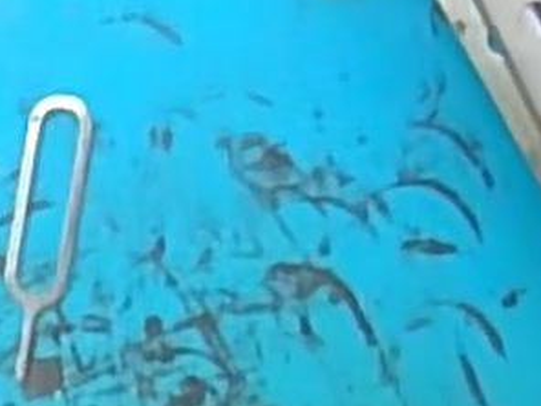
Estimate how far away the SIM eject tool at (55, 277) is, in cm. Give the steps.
Edges: (68, 94), (19, 388)
Real size across the view: about 3.5 cm
Size in the image = sqrt((68 - 19)^2 + (388 - 94)^2) = 298 px
Focal length: about 1390 px
Depth = focal length * real size / size in the image = 1390 * 3.5 / 298 = 16.3 cm
